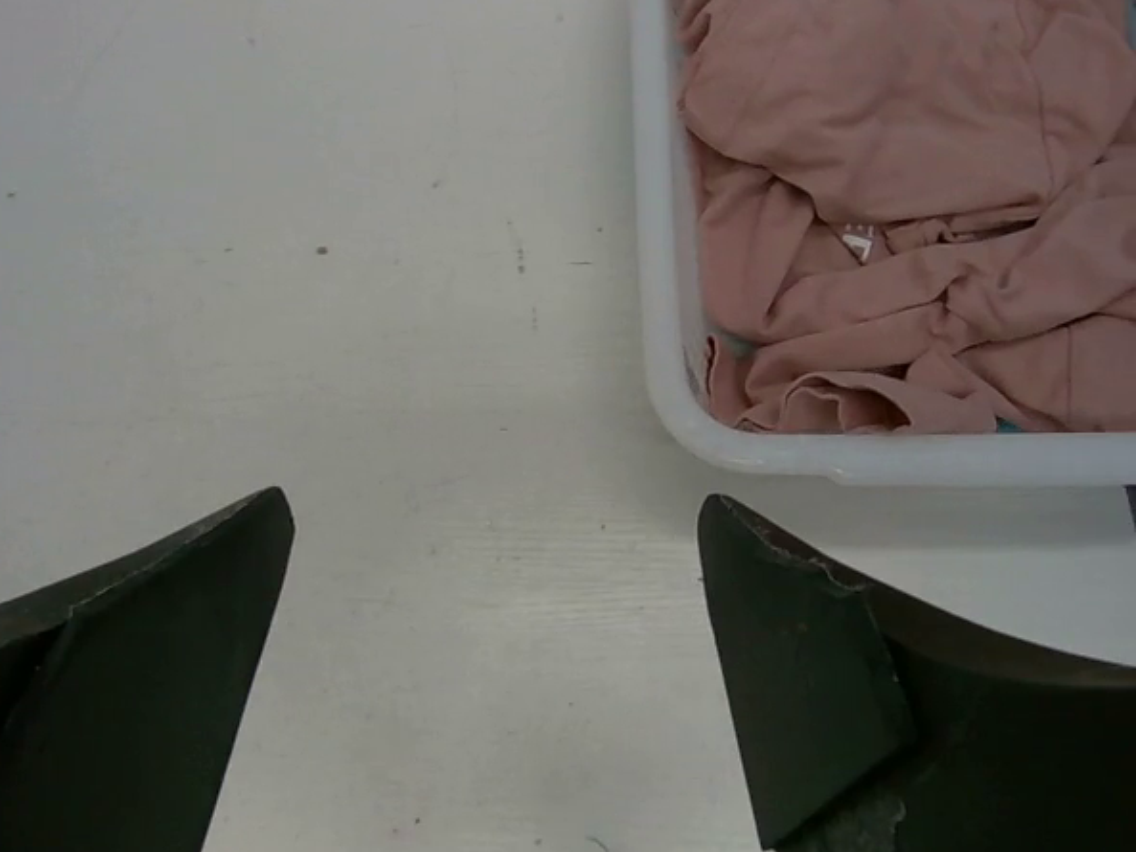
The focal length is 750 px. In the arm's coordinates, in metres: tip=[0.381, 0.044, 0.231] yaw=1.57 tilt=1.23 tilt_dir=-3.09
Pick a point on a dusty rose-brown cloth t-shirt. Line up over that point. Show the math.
Dusty rose-brown cloth t-shirt: at (912, 129)
Going straight down, the gripper lands at: (569, 617)
Offset right in the image: about 0.161 m
Offset up in the image: about 0.204 m
Image right, in the arm's axes = (cos(yaw), sin(yaw)) = (cos(1.57), sin(1.57)) = (0.001, 1.000)
Image up, in the arm's axes = (-sin(yaw), cos(yaw)) = (-1.000, 0.001)
Move = offset right * image right + offset up * image up = 0.161 * (0.001, 1.000) + 0.204 * (-1.000, 0.001) = (-0.204, 0.161) m
New position = tip + move = (0.381, 0.044) + (-0.204, 0.161) = (0.177, 0.205) m
Length of the move = sqrt((-0.204)^2 + 0.161^2) = 0.260 m
Lined up before moving (within 0.02 m)? 0.260 >= 0.02, so no
